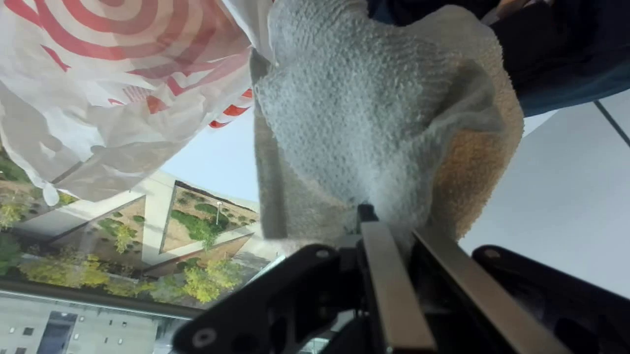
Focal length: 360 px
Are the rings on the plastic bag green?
No, they're red.
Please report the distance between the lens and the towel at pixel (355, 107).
5.8 in
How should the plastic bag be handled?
Pinch it gently; it's thin and could tear.
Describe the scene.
A gripper with dark jaws holds a pale, textured cloth, with a brownish-orange cloth right beside it. A white plastic bag with red rings lies to the upper left. Through a window below it, trees and angular planting beds can be seen outside.
